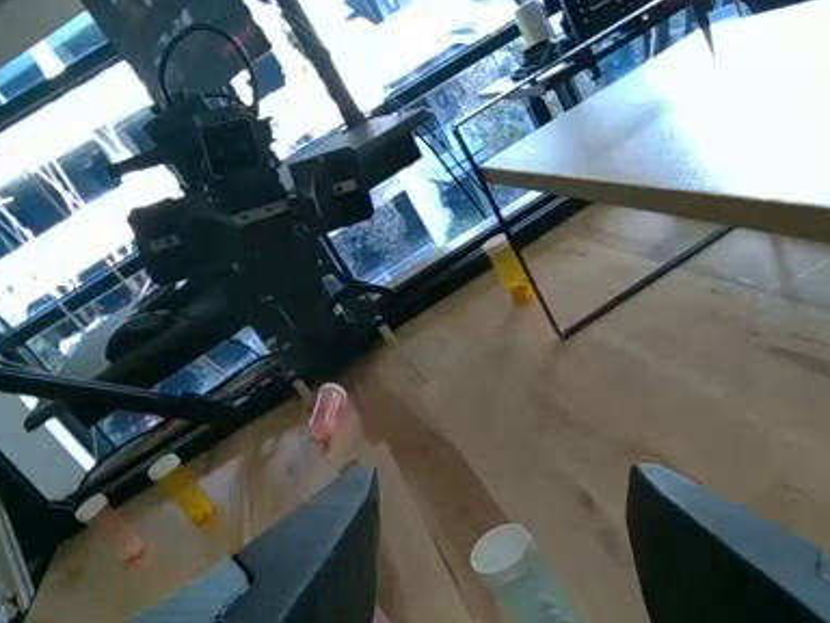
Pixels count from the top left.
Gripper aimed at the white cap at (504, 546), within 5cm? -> No
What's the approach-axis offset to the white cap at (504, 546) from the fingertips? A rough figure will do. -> 15cm
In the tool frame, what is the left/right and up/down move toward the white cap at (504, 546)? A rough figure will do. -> Right: 1cm / down: 11cm
